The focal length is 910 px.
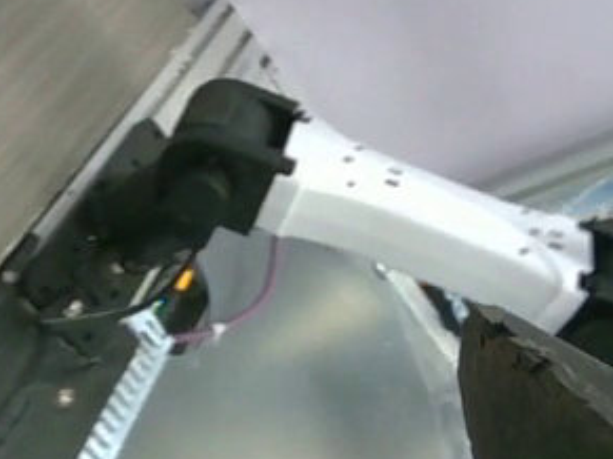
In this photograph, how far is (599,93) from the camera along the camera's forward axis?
81.6 cm

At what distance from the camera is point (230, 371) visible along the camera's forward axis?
67.5cm

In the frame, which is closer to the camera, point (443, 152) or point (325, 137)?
point (325, 137)

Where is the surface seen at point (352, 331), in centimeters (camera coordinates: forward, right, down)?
(83.6, 4.0, 9.2)

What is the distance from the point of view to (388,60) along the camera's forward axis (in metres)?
0.845

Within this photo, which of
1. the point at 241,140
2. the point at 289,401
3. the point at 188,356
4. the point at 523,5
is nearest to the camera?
the point at 241,140

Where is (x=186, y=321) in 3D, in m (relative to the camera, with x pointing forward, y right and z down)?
(0.650, -0.087, 0.065)

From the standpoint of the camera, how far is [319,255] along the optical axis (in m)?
0.836

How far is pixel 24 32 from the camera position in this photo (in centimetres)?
61.3

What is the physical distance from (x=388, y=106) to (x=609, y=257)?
37.4 cm

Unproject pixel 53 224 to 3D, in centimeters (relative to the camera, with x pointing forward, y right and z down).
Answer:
(57.8, -16.4, -0.4)

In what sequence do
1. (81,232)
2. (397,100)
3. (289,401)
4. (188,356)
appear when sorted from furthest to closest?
1. (397,100)
2. (289,401)
3. (188,356)
4. (81,232)

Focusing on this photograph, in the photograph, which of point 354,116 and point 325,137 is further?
point 354,116

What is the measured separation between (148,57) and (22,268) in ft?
0.811

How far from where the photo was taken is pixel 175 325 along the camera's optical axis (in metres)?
0.641

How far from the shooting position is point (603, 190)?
2.991ft

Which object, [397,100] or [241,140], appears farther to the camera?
[397,100]

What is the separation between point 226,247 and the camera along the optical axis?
72.2cm

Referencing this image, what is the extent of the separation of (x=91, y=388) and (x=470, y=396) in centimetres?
44.7

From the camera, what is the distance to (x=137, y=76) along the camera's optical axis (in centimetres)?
70.2

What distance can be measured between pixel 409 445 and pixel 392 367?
7.3 cm

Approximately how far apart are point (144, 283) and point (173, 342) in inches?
1.99

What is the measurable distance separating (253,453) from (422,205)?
0.242 m
